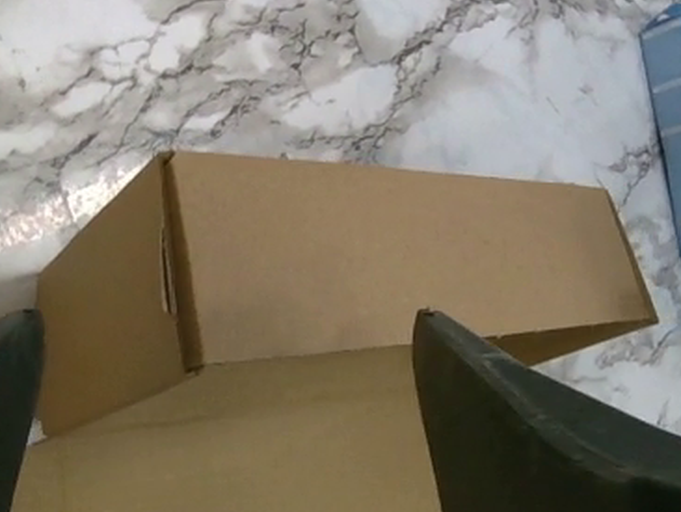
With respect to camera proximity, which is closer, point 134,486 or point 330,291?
point 330,291

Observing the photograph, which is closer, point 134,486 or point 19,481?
point 19,481

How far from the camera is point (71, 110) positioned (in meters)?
0.239

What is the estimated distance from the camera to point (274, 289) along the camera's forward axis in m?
0.167

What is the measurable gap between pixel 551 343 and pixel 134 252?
6.20 inches

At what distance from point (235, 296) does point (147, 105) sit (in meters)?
0.127

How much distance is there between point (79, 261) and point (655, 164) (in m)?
0.415

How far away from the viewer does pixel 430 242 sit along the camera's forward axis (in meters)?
0.205

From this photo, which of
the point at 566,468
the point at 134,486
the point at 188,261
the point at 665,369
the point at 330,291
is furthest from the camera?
the point at 665,369

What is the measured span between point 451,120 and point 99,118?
0.187 metres

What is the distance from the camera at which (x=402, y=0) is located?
36.0 cm

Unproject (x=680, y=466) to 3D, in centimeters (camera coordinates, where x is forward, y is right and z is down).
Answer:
(7.6, 3.3, 2.1)

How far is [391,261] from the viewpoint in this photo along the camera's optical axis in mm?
193

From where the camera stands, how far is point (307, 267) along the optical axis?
17.5 centimetres

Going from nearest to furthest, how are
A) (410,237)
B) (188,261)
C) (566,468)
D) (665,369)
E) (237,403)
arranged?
(566,468), (188,261), (410,237), (237,403), (665,369)

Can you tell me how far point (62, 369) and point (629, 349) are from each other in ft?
1.127

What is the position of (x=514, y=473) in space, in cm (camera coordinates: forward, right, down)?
(9.8, 2.2, 2.8)

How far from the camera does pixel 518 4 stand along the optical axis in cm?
42.6

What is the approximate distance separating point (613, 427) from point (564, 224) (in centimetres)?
16.4

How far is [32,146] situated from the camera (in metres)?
0.228

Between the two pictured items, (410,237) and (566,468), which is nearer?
(566,468)

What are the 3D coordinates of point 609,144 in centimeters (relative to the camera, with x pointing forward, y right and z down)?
(46.4, 16.3, -6.9)

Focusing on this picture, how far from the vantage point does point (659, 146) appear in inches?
19.92
